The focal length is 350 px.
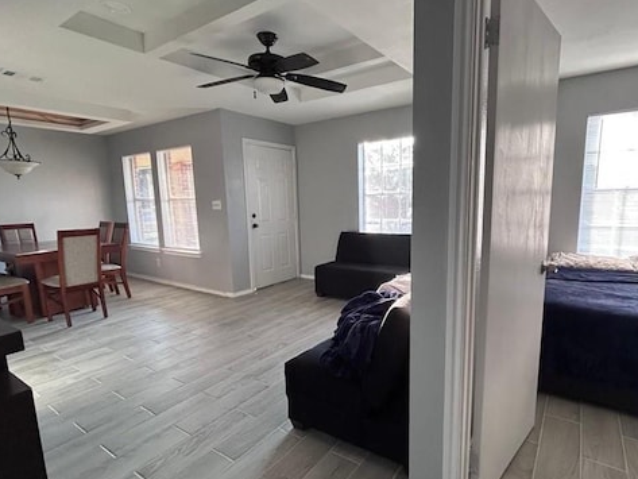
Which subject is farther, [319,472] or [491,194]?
[319,472]

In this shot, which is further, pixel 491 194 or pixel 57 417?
pixel 57 417

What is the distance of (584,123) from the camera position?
11.1ft

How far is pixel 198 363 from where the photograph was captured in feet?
9.44

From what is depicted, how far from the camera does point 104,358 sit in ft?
10.2

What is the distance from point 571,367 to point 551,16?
235cm

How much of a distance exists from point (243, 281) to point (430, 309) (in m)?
3.99

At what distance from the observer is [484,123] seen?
3.93 feet

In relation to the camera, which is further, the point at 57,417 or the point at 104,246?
the point at 104,246

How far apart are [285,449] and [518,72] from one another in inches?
81.0

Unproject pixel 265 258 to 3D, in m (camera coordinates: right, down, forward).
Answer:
(-0.77, 0.29, 5.28)

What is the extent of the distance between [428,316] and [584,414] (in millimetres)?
1572

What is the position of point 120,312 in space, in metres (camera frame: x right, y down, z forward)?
(-2.33, 0.88, 4.36)

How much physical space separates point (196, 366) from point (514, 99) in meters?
2.77

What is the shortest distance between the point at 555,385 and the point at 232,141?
172 inches

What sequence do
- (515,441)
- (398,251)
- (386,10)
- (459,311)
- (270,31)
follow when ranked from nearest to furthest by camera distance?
(459,311)
(515,441)
(386,10)
(270,31)
(398,251)

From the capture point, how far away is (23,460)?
1417 millimetres

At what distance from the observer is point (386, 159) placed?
4.78 metres

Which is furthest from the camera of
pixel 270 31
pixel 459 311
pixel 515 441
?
pixel 270 31

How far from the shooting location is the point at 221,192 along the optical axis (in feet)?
15.5

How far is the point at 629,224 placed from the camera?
10.7 feet

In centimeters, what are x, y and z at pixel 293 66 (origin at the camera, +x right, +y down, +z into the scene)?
(-17, -126, 264)

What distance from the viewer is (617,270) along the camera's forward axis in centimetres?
290
